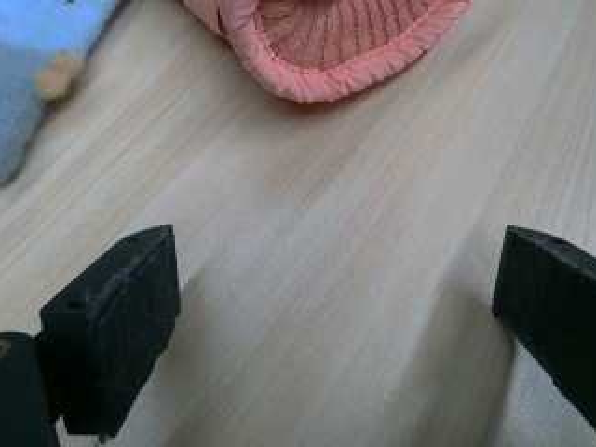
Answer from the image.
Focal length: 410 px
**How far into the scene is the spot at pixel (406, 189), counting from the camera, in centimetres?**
Maybe 12.1 cm.

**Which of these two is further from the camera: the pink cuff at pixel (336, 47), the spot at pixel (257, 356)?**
The pink cuff at pixel (336, 47) lies farther out.

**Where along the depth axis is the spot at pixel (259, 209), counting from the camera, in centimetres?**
11.7 cm or so.

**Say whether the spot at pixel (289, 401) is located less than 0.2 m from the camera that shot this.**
Yes

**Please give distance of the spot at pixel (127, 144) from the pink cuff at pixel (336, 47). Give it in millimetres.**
About 71 mm apart.

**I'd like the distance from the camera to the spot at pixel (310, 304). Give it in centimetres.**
Around 10.5 cm.

